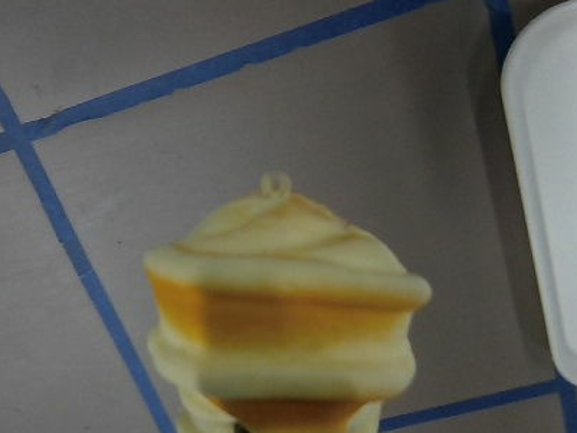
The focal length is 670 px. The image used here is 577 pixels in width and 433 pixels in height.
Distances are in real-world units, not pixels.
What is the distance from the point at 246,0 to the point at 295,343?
0.214m

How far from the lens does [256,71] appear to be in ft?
1.050

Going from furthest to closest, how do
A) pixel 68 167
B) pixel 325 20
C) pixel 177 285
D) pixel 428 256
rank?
pixel 428 256, pixel 68 167, pixel 325 20, pixel 177 285

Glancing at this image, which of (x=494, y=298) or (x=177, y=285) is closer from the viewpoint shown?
(x=177, y=285)

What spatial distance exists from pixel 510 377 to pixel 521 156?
0.143 meters

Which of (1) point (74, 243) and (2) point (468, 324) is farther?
(2) point (468, 324)

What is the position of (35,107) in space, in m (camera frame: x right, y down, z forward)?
(-0.126, -0.054, 0.324)

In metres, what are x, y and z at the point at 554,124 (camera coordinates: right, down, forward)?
(0.126, -0.044, 0.331)

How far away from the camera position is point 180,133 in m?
0.332

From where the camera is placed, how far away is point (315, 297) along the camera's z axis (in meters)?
0.131

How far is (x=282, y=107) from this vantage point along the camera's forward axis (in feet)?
1.076

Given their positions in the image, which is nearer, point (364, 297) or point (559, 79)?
point (364, 297)

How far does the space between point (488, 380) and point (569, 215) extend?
112mm

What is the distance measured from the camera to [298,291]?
0.425 feet

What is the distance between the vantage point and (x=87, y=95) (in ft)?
1.057

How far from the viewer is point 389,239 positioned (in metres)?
0.360

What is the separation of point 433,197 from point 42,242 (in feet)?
0.688

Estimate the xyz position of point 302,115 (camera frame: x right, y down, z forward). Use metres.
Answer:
(0.007, -0.049, 0.330)

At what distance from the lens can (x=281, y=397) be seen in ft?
0.433

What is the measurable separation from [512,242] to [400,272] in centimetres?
24.1

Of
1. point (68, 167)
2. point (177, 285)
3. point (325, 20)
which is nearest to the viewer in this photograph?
point (177, 285)

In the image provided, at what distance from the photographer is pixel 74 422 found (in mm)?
411
